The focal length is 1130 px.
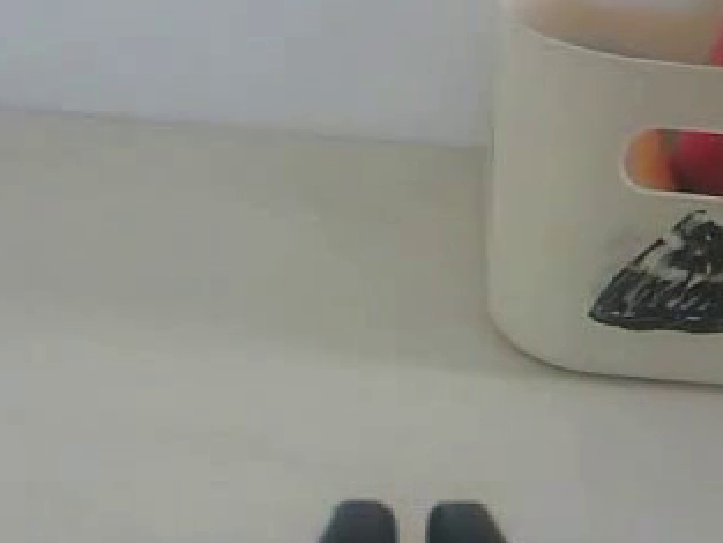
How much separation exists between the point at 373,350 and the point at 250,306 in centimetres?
6.4

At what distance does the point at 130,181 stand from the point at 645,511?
345 mm

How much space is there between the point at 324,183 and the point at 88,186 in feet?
0.407

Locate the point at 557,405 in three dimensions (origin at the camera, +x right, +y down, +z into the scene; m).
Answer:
(0.079, 0.054, 0.449)

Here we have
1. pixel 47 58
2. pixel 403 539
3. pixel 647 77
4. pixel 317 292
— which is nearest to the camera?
pixel 403 539

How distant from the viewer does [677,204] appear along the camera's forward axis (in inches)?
16.33

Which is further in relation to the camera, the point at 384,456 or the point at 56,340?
the point at 56,340

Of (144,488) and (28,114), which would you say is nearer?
(144,488)

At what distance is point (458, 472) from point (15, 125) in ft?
1.274

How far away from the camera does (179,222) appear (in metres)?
0.580

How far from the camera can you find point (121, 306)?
19.97 inches

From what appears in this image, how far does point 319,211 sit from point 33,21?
0.694 feet

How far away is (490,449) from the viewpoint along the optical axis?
0.423m

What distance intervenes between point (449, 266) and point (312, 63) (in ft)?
0.591

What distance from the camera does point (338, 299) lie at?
51.9 cm

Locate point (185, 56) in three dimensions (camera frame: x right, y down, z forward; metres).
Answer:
(-0.101, -0.124, 0.672)

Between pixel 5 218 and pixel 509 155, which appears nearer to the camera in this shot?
pixel 509 155

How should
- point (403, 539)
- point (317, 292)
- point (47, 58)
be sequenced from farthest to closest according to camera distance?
point (47, 58) → point (317, 292) → point (403, 539)

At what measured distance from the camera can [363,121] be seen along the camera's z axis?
26.78 inches

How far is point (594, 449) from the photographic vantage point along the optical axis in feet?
1.398

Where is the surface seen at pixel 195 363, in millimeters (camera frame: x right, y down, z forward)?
(-68, 38, 469)

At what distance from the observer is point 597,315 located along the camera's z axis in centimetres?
44.7

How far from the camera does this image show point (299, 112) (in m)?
0.682
